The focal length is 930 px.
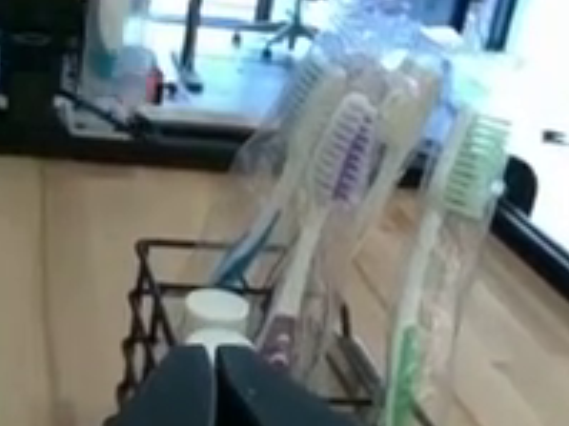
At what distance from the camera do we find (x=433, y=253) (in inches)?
10.92

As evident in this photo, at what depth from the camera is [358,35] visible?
0.32m

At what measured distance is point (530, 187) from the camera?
815 millimetres

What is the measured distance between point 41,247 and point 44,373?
143mm

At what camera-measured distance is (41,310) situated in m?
0.51

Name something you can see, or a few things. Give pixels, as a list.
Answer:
- station (295, 373)

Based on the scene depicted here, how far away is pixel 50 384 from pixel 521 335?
0.30 m

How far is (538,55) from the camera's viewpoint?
4.84 metres

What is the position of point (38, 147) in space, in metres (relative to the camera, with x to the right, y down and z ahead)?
(-0.196, -0.052, 0.720)

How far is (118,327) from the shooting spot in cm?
50.2

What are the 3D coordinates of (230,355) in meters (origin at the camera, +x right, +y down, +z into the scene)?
(-0.006, 0.016, 0.103)

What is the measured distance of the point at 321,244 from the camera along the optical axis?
0.27 meters

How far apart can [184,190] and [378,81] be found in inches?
17.22

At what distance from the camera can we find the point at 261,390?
3.62 inches
